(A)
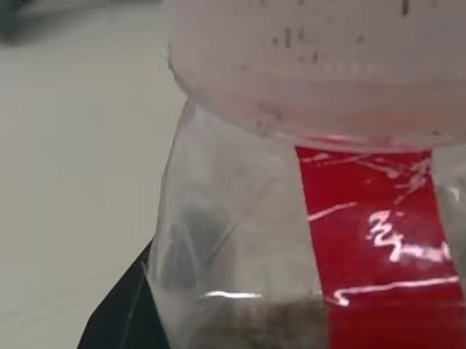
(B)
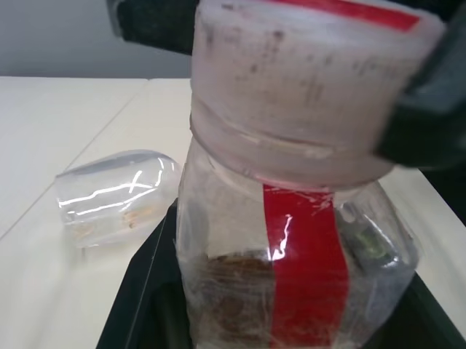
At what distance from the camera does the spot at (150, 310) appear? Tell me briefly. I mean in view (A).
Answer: It's roughly 6.5 cm from the lens.
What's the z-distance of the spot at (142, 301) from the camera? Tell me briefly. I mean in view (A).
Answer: Depth: 6.6 cm.
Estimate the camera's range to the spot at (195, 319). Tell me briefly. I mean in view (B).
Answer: Roughly 6.3 cm from the viewpoint.
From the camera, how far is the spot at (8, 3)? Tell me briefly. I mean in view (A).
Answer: 43.8 cm from the camera.
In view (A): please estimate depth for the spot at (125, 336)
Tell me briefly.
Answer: Approximately 6.5 cm.
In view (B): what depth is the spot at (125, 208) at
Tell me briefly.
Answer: Depth: 22.2 cm.
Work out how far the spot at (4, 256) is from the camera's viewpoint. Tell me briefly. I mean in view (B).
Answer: It's about 22.3 cm away.
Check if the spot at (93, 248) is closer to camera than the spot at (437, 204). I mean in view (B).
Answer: Yes
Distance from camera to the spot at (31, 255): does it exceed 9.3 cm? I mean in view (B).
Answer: Yes
